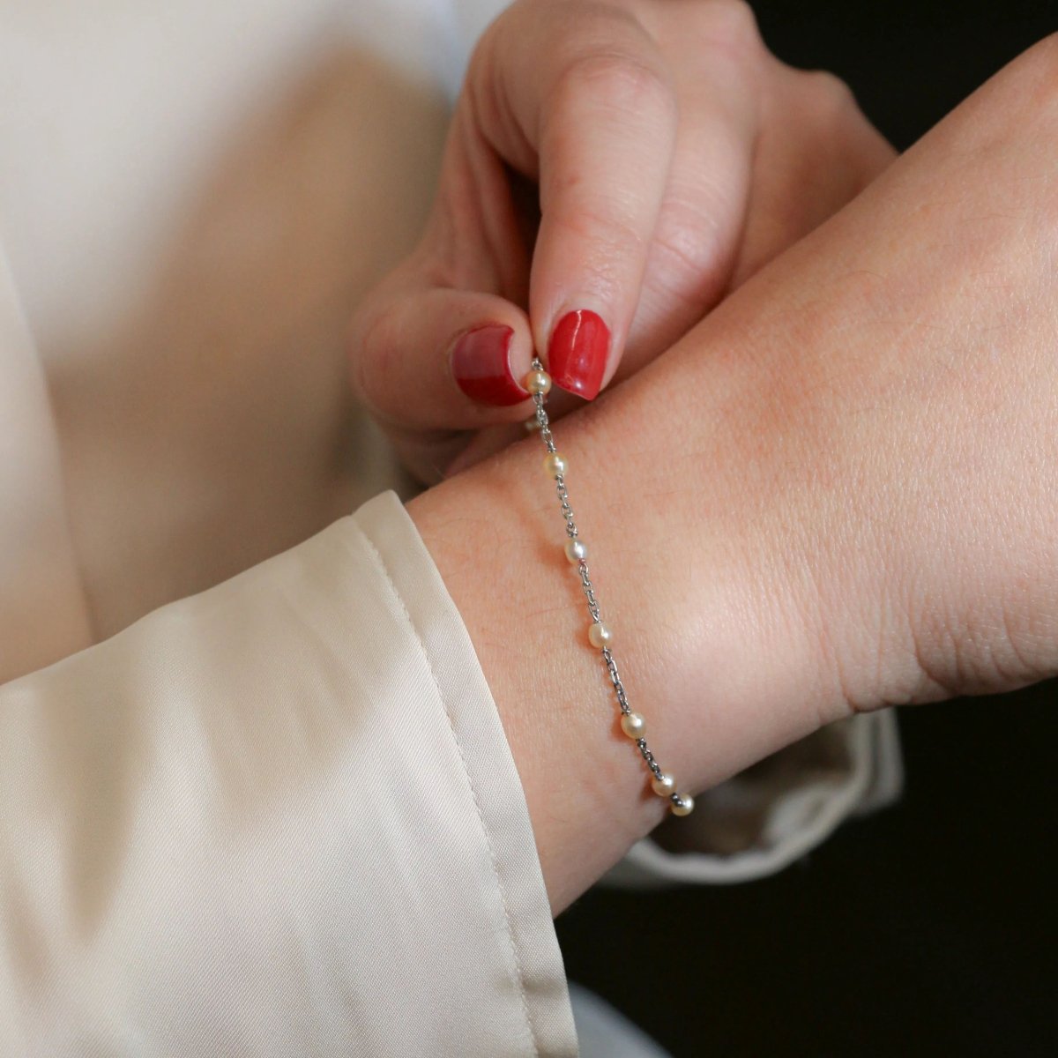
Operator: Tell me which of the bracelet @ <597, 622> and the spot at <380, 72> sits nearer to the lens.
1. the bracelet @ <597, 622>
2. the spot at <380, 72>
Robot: 1. the bracelet @ <597, 622>
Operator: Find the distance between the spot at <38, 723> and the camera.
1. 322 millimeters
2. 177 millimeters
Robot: 2. 177 millimeters
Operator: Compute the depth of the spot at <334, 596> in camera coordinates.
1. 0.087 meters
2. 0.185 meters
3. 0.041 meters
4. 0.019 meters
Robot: 2. 0.185 meters
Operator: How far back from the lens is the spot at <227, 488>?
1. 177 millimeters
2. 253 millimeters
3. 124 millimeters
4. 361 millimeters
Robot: 2. 253 millimeters
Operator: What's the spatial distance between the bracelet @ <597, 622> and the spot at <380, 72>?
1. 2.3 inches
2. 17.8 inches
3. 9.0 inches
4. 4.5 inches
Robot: 4. 4.5 inches
